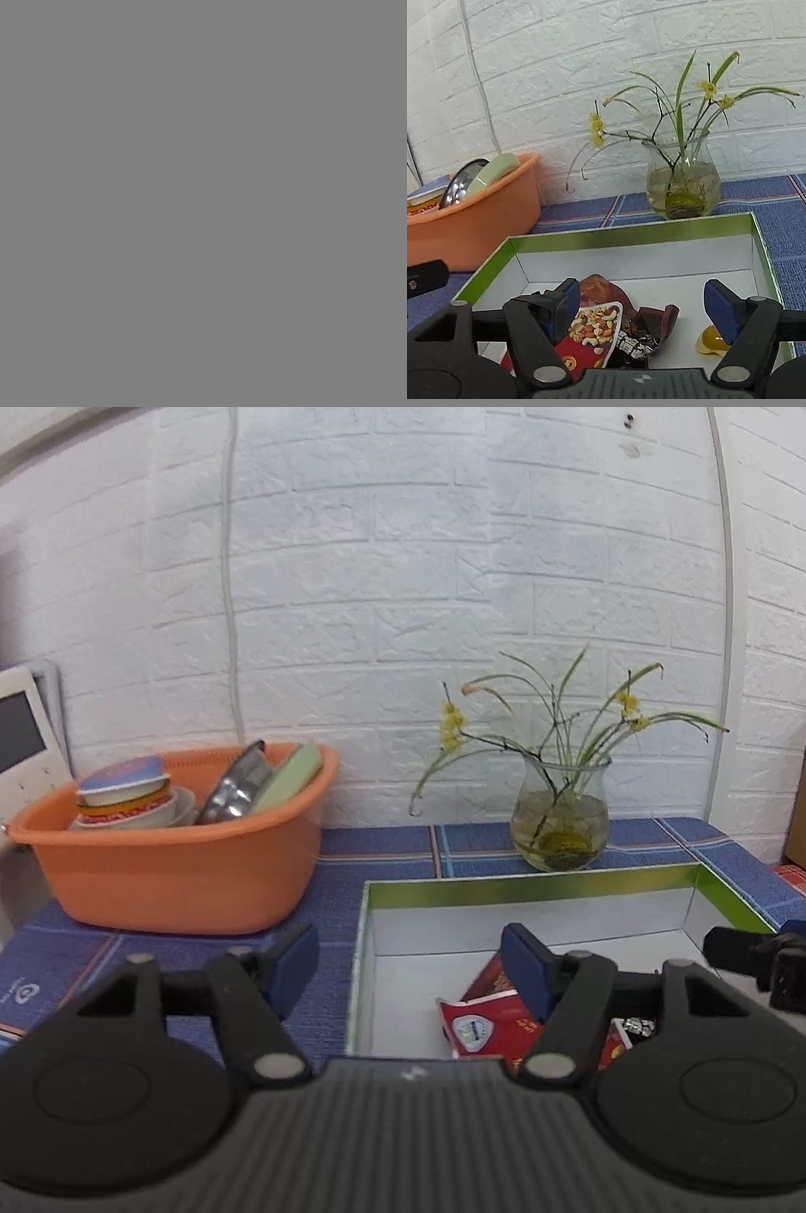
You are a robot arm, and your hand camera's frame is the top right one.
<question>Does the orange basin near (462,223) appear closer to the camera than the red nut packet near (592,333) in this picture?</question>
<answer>Nope</answer>
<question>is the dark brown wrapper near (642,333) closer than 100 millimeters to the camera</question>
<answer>Nope</answer>
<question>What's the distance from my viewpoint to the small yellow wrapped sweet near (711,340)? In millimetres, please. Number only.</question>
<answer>221</answer>
